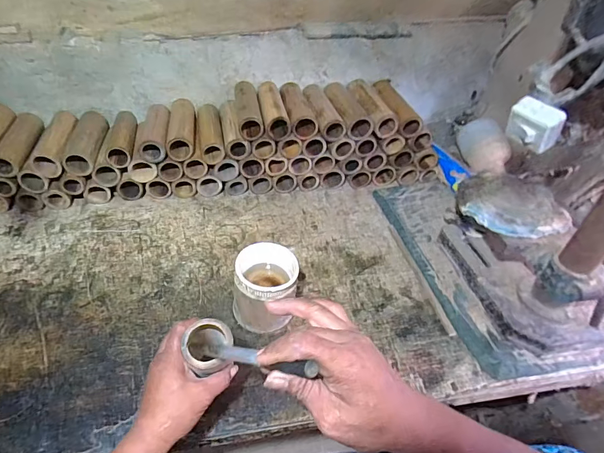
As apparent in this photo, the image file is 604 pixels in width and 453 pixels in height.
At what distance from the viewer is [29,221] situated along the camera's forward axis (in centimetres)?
75.4

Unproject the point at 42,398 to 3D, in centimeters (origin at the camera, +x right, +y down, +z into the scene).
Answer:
(-37.8, 25.1, 52.2)

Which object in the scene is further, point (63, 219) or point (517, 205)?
point (63, 219)

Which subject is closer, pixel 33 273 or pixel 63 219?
pixel 33 273

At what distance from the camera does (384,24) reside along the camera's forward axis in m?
0.905

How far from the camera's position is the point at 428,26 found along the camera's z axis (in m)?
0.935

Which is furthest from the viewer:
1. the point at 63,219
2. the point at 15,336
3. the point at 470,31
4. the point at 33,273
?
the point at 470,31

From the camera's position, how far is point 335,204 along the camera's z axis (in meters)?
0.892

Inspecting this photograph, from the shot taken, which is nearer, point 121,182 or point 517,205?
point 517,205

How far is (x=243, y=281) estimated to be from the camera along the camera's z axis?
570mm

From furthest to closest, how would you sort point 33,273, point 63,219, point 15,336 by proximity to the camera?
point 63,219
point 33,273
point 15,336

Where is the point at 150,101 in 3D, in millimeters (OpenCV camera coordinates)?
(-357, -292, 862)

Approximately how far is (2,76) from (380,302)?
0.901 meters

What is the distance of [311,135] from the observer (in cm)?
81.9

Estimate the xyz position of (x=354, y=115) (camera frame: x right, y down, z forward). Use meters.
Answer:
(0.108, -0.237, 0.825)

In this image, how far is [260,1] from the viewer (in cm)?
80.4

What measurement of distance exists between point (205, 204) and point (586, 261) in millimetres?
681

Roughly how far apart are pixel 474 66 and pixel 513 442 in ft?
2.916

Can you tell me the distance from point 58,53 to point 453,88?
92.5 cm

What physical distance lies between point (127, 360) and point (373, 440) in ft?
1.433

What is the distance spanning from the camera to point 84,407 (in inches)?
20.47

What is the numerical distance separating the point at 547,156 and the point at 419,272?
0.417m

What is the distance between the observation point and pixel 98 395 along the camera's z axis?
53.5 centimetres
